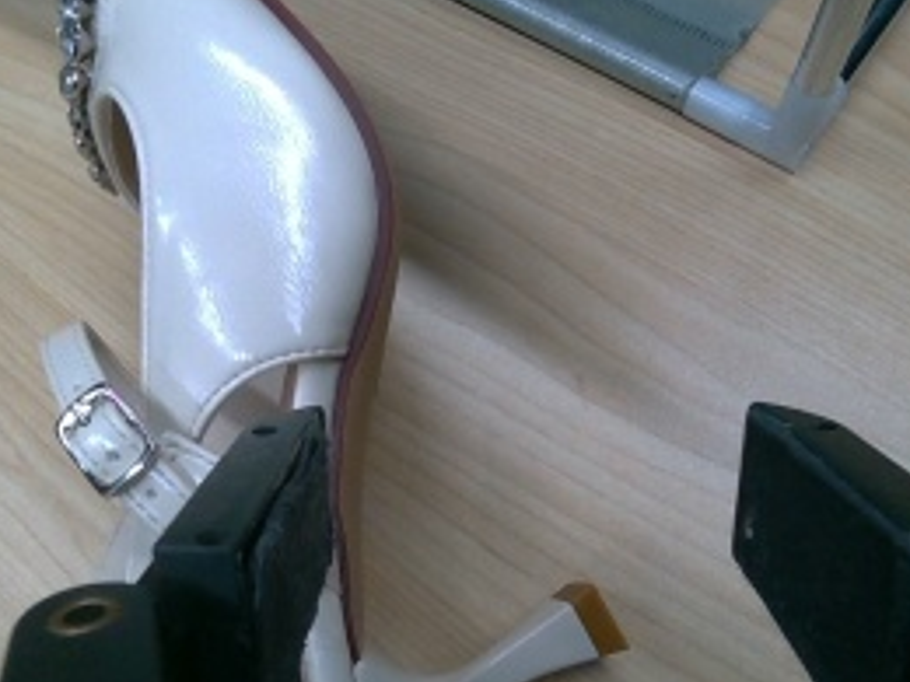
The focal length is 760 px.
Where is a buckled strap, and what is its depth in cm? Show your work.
Location: (141, 463)
Edge pixels: (76, 463), (141, 399)
Span in the image = sqrt((141 - 76)^2 + (463 - 399)^2) = 91 px
Real span: about 1.4 cm
Distance from the camera = focal length * real span / span in the image = 760 * 1.4 / 91 = 11.7 cm
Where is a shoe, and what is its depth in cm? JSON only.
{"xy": [222, 131], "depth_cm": 13.8}
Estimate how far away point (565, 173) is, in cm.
21.5
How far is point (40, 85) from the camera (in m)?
0.241
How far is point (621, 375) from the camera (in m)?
0.194
